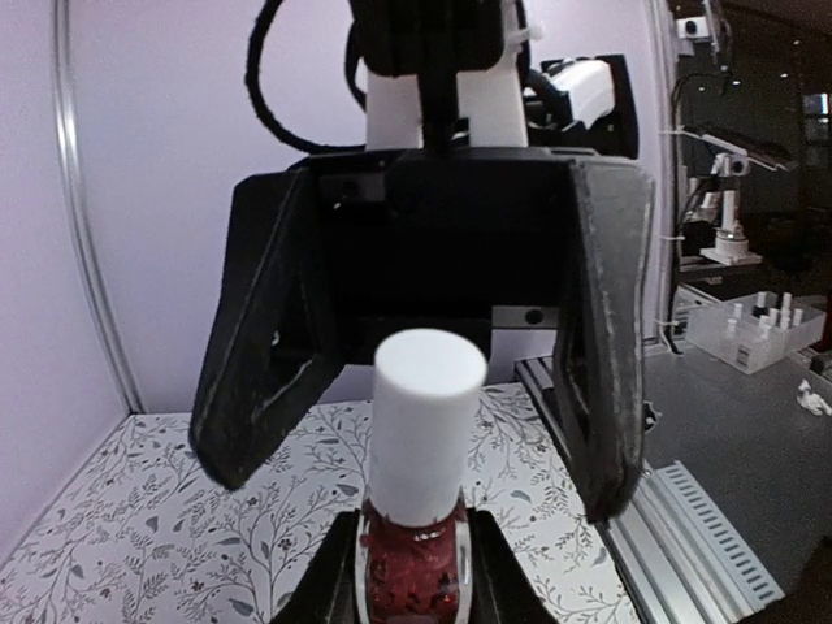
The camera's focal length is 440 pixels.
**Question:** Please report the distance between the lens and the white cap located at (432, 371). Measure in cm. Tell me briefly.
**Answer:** 6.4 centimeters, roughly.

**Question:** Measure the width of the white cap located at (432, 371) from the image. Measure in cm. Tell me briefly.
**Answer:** The white cap located at (432, 371): about 1.5 centimeters.

